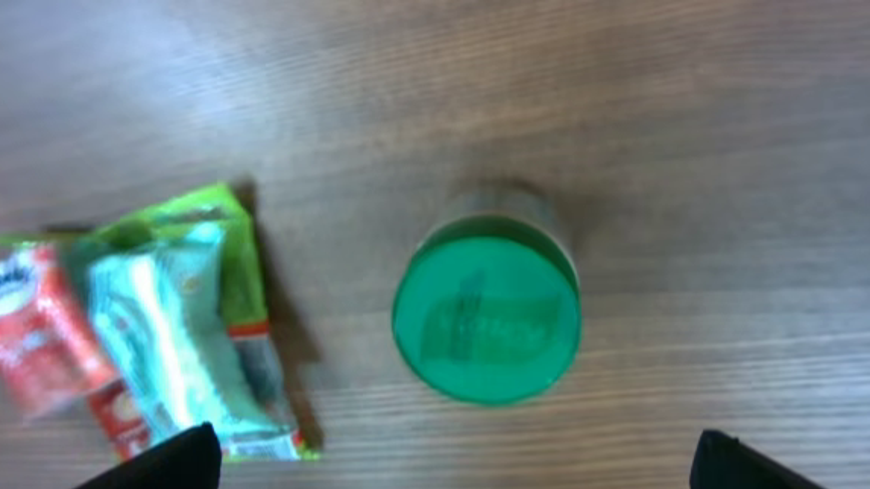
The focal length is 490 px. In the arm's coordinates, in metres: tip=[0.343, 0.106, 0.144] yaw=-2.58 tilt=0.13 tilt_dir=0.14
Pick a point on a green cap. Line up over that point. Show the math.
Green cap: at (485, 309)
Going straight down, the gripper lands at: (483, 299)
Offset right in the image ≈ 0.000 m
Offset up in the image ≈ -0.004 m
Image right, in the arm's axes = (cos(yaw), sin(yaw)) = (cos(-2.58), sin(-2.58)) = (-0.846, -0.533)
Image up, in the arm's axes = (-sin(yaw), cos(yaw)) = (0.533, -0.846)
Move = offset right × image right + offset up × image up = 0.000 × (-0.846, -0.533) + (-0.004) × (0.533, -0.846) = (-0.002, 0.003) m
Goal = tip + move = (0.343, 0.106) + (-0.002, 0.003) = (0.341, 0.109) m
Distance to move = √((-0.002)² + 0.003²) = 0.004 m
Already lined up (within 0.02 m)? 0.004 < 0.02, so yes
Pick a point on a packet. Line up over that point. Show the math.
Packet: at (32, 328)
Going straight down, the gripper lands at: (483, 299)
Offset right in the image ≈ -0.215 m
Offset up in the image ≈ -0.043 m
Image right, in the arm's axes = (cos(yaw), sin(yaw)) = (cos(-2.58), sin(-2.58)) = (-0.846, -0.533)
Image up, in the arm's axes = (-sin(yaw), cos(yaw)) = (0.533, -0.846)
Move = offset right × image right + offset up × image up = -0.215 × (-0.846, -0.533) + (-0.043) × (0.533, -0.846) = (0.159, 0.151) m
Goal = tip + move = (0.343, 0.106) + (0.159, 0.151) = (0.502, 0.257) m
Distance to move = √(0.159² + 0.151²) = 0.219 m
Already lined up (within 0.02 m)? 0.219 ≥ 0.02, so no
